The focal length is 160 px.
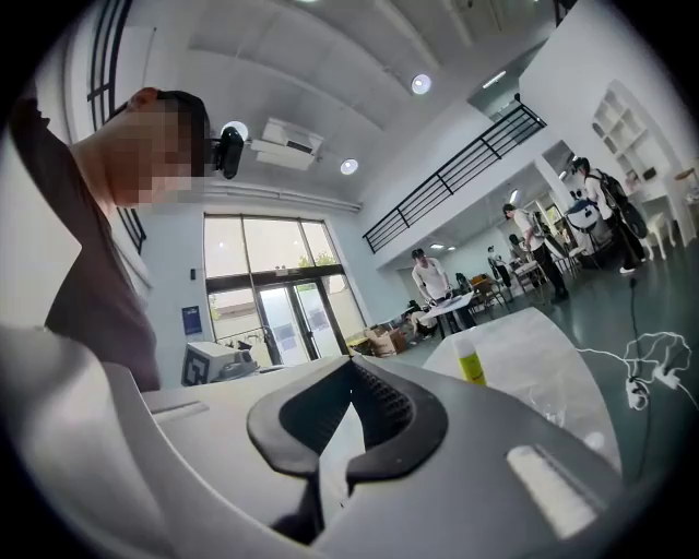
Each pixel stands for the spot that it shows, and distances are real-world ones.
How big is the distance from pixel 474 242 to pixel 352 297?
6126 mm

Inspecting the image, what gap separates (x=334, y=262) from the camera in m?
4.914

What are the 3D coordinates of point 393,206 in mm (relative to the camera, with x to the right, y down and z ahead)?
(1264, -2121, 4782)

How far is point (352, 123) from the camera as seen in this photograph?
3.686 metres

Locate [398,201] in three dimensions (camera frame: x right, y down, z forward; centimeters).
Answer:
(137.7, -225.4, 466.1)

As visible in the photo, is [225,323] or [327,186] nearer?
[225,323]

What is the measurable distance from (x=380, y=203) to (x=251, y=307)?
4.705 meters

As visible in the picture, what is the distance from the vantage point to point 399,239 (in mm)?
4774

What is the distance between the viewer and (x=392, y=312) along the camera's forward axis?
5.043 meters

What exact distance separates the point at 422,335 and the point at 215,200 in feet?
19.990

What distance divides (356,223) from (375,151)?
261.8cm

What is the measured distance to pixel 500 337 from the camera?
63.0 cm

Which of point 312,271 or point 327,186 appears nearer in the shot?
point 312,271

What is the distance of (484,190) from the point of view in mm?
2910

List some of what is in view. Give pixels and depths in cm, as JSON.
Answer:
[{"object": "bottle", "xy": [470, 357], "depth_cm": 35.3}]

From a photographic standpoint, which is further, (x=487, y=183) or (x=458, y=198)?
(x=458, y=198)

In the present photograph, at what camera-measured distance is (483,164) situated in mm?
2899

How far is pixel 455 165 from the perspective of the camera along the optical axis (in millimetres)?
3324
